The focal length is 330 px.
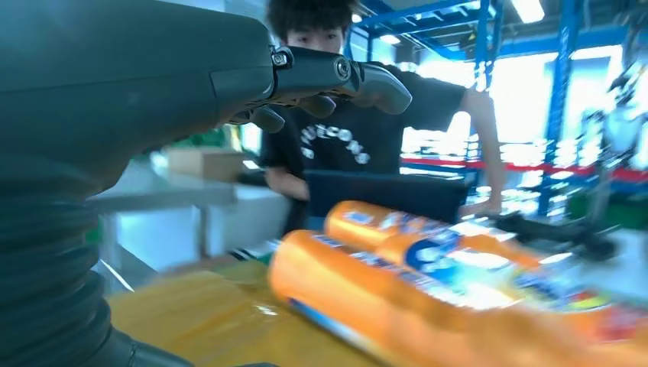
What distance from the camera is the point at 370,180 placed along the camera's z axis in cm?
45.4

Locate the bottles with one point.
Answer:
[429, 284]
